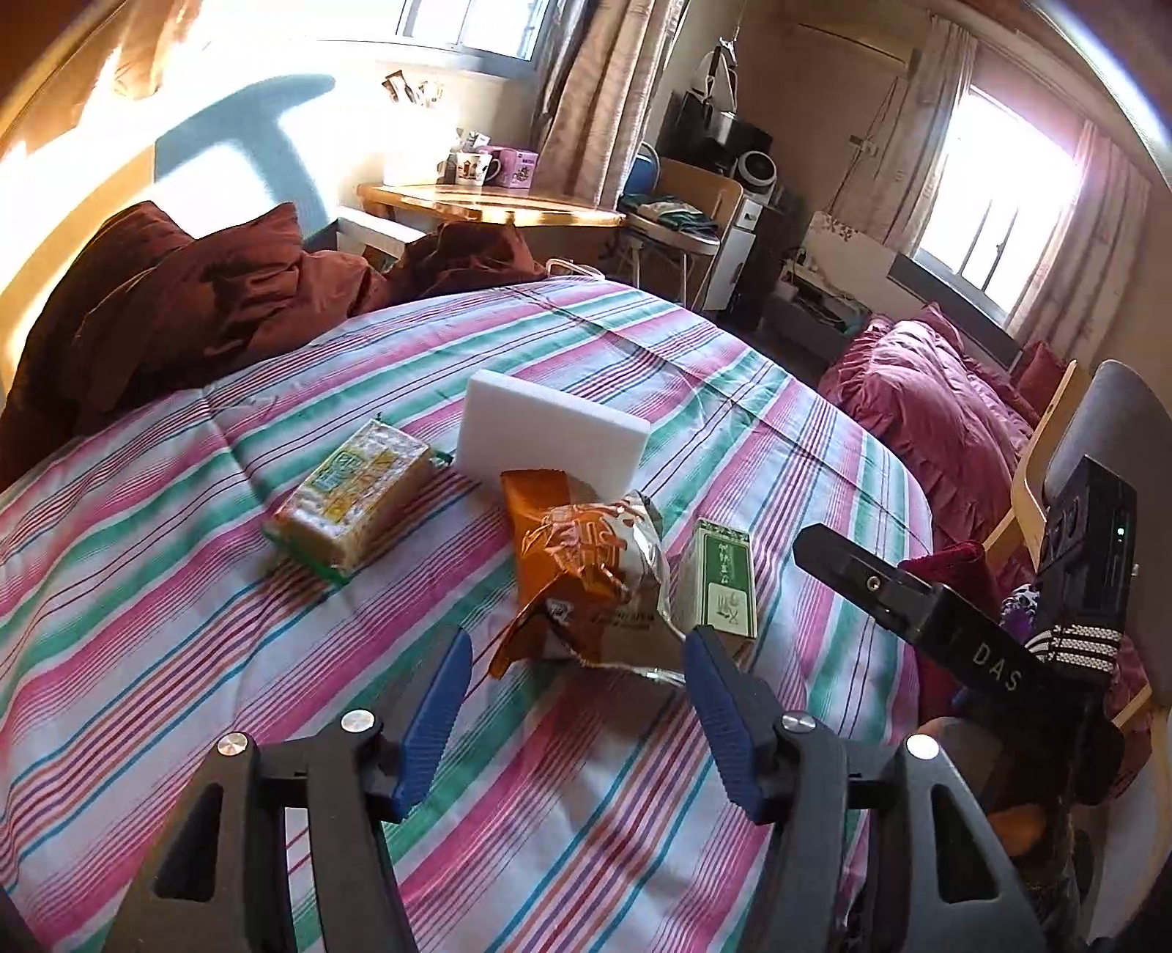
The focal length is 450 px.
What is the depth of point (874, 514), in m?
0.331
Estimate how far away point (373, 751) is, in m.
0.067
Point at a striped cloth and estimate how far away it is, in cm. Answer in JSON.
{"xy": [576, 819], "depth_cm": 13.7}
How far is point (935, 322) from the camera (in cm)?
155.3
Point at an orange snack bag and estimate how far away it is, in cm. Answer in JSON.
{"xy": [592, 564], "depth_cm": 15.6}
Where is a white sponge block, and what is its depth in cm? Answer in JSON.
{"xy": [514, 425], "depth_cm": 22.3}
